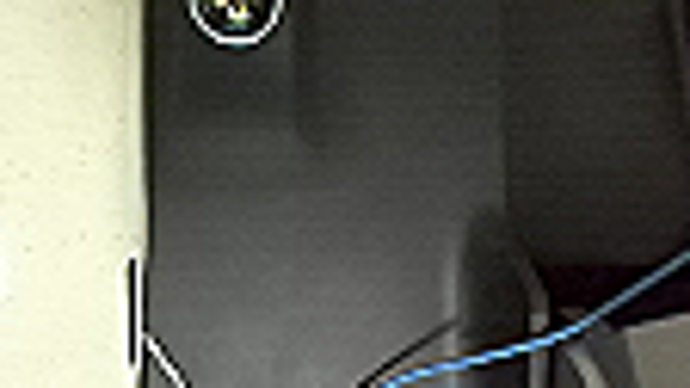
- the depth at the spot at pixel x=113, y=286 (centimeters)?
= 61.5
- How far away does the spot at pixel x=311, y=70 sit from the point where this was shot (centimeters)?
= 34.2
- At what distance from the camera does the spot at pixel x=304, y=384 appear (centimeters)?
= 33.6
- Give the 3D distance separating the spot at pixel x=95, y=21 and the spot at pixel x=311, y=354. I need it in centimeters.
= 44.1
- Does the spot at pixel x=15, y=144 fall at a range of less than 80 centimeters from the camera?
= Yes
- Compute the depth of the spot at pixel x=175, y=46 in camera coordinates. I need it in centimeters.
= 32.6
